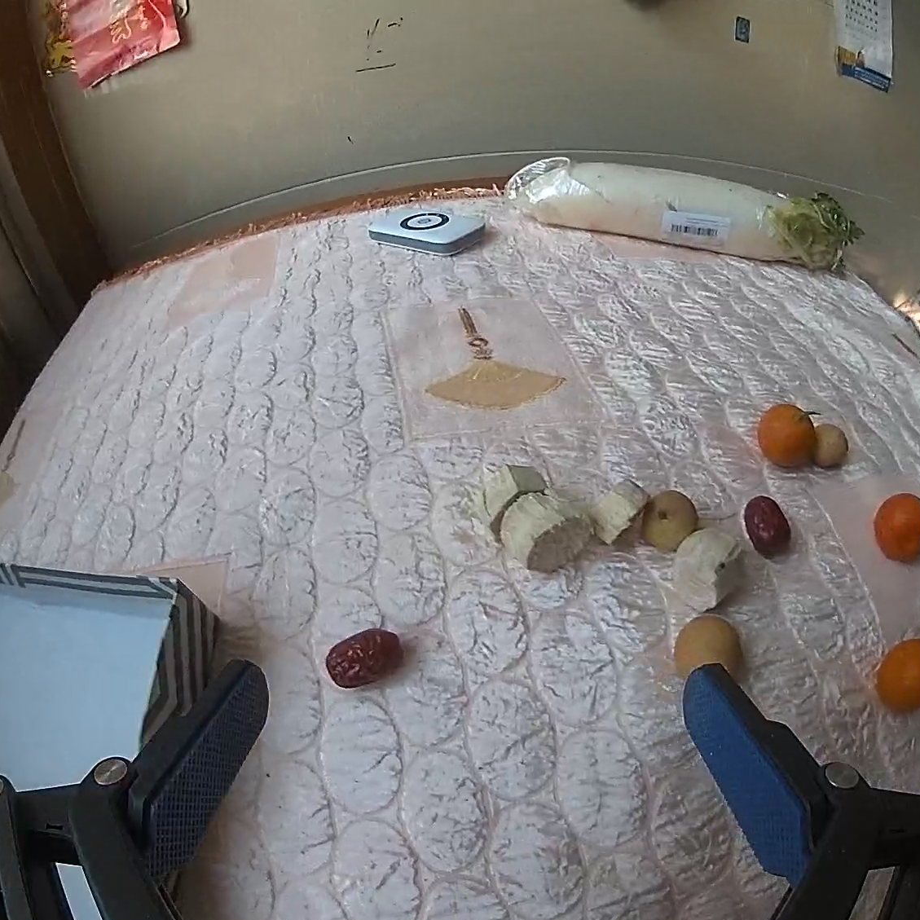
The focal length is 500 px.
To slide the red date near 366,656 away from the round brown fruit near 710,638, which way do I push it, right or left, from the camera's view? left
If this photo were rotated a quarter turn clockwise, would the round brown fruit near 710,638 end up above or below the red date near 366,656? below
